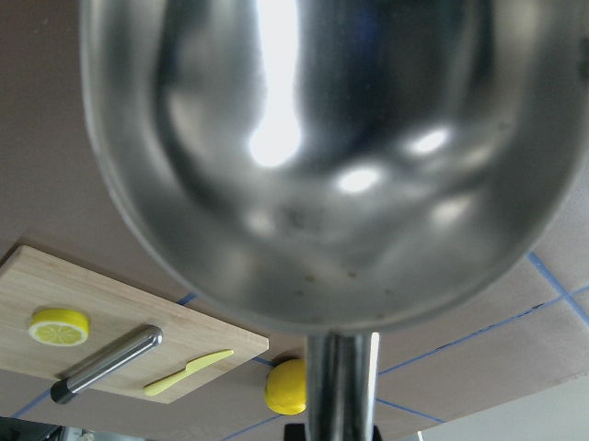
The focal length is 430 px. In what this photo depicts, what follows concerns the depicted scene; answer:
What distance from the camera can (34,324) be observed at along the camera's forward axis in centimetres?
45.1

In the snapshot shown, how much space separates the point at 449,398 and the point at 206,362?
0.554 m

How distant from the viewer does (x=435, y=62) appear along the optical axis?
11.1 cm

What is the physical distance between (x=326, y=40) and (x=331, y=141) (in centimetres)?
2.6

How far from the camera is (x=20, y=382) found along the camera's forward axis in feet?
2.027

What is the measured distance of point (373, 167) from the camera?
0.365ft

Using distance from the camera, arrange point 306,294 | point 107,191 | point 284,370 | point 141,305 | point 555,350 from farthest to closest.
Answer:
point 555,350, point 284,370, point 141,305, point 107,191, point 306,294

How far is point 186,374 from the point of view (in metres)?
0.602

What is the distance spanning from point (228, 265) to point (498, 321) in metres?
0.630

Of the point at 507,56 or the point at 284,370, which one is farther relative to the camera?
the point at 284,370

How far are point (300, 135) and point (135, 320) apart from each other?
44.6 centimetres

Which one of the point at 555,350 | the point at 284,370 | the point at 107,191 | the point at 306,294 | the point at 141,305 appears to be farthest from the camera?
the point at 555,350

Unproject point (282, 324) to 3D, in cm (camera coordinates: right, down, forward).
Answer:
(-0.3, 2.5, 10.2)

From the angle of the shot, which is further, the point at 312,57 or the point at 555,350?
the point at 555,350

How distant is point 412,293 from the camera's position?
10.4cm

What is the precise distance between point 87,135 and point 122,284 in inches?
7.69

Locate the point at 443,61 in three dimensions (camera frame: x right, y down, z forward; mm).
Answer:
(38, -41, 111)

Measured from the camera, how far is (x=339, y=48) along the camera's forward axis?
11.0cm

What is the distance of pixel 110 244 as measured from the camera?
1.370ft

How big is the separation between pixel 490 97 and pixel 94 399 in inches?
30.09

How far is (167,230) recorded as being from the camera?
0.115 m

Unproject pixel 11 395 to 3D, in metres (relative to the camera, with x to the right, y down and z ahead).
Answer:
(-0.436, 0.271, 0.649)

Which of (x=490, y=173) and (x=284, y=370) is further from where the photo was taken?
(x=284, y=370)
